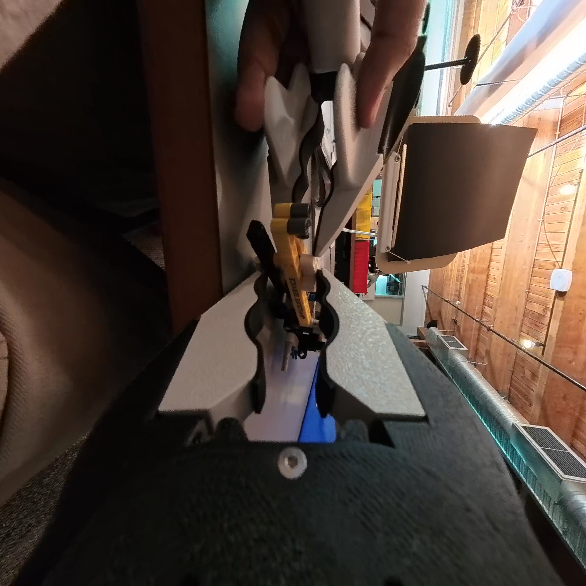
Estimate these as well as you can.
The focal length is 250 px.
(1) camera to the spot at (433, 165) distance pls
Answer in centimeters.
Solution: 54 centimeters
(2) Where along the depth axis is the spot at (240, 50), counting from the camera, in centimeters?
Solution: 11 centimeters
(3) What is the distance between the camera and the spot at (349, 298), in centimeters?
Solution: 11 centimeters
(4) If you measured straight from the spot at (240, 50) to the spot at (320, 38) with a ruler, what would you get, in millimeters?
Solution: 40 millimeters
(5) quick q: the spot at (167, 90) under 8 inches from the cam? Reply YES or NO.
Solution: YES
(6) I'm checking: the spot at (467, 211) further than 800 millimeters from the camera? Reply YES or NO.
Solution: NO
